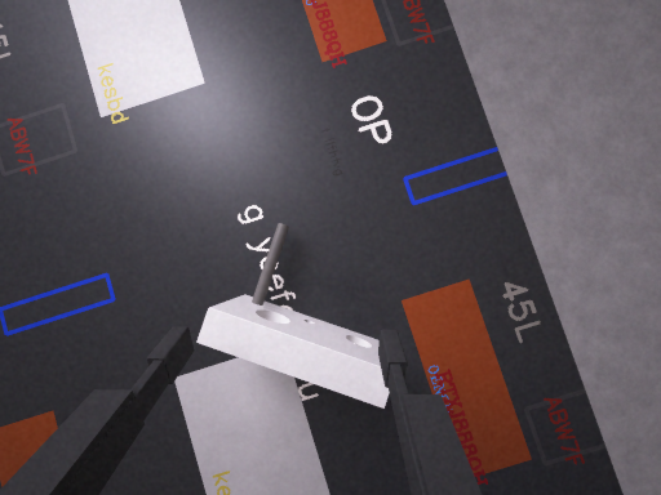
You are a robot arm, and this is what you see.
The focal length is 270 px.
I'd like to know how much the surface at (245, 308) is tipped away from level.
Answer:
90°
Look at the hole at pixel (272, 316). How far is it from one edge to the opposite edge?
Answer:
2.5 cm
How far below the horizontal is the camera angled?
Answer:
87°
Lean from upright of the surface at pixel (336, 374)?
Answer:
90°
